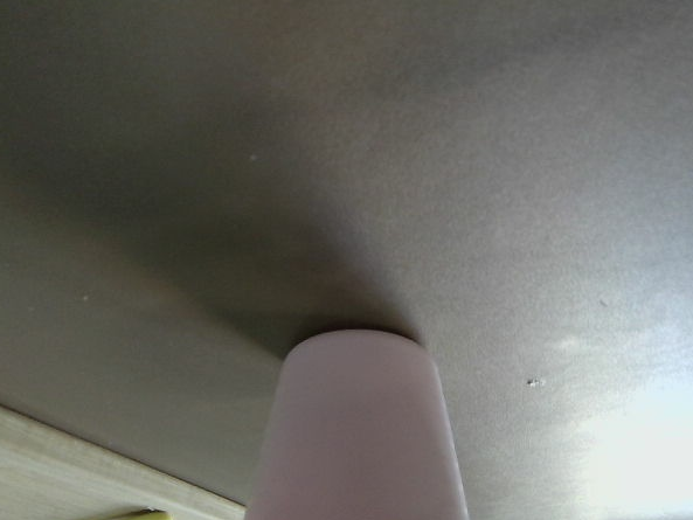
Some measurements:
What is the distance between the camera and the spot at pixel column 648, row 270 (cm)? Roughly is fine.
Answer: 16 centimetres from the camera.
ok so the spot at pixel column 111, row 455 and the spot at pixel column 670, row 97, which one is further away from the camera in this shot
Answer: The spot at pixel column 111, row 455 is the more distant one.
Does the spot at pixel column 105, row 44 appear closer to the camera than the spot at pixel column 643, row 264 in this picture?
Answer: Yes.
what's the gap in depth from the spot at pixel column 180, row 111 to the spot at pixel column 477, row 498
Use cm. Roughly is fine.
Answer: Around 26 centimetres, I think.
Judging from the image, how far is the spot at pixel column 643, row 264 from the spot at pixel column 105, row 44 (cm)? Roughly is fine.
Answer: About 15 centimetres apart.
